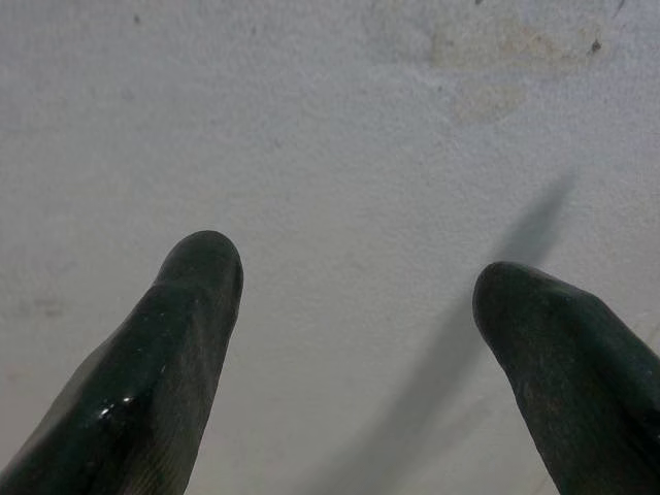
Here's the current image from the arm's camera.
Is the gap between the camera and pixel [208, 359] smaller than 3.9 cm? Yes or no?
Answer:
no
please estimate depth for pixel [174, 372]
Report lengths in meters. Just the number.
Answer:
0.062
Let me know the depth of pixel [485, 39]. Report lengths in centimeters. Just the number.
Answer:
17.5
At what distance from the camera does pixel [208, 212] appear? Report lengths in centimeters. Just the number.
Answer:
20.5
